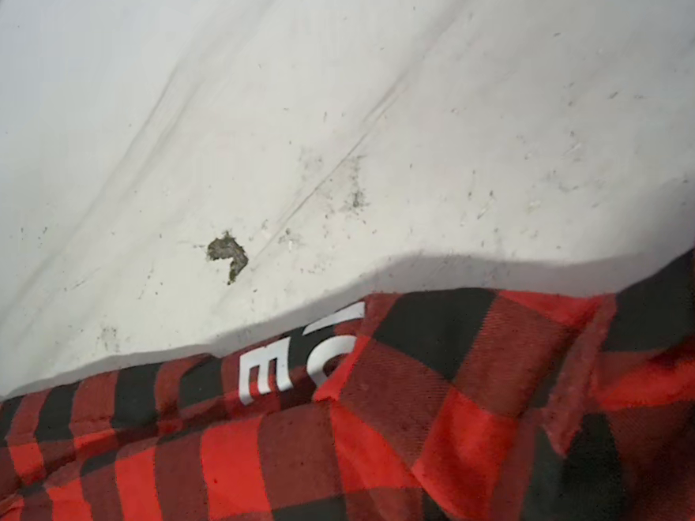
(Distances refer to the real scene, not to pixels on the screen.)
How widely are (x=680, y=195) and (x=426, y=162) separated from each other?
9.8cm

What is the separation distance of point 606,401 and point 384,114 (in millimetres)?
149

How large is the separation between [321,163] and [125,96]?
17.4cm

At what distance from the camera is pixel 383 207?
25.2cm

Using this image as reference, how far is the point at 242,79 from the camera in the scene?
303mm

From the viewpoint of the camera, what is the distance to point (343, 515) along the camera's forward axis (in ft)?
0.692

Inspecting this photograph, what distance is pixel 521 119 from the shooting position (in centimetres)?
21.9

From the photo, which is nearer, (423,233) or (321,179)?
(423,233)

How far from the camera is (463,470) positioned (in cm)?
18.5

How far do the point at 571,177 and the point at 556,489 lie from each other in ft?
0.355

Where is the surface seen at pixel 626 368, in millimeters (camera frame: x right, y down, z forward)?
(90, 33, 173)

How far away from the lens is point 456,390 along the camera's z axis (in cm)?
19.3

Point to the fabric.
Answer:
[404,444]

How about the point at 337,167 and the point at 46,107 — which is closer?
the point at 337,167

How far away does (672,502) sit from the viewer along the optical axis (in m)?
0.155

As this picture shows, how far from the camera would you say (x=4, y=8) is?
1.494ft

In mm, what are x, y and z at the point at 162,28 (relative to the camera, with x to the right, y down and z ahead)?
(-120, -140, 342)

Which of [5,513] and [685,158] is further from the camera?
[5,513]
